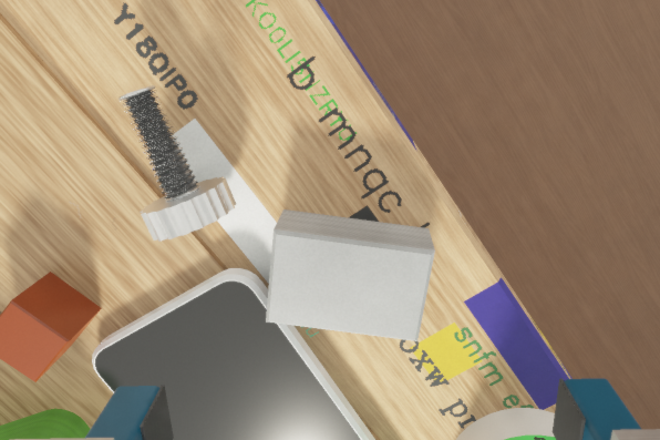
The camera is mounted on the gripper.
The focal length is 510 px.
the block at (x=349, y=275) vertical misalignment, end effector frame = 15 mm up
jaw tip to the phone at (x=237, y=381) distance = 80 mm
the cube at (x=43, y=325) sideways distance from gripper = 107 mm left
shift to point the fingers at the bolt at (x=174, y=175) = 58 mm left, 49 mm up
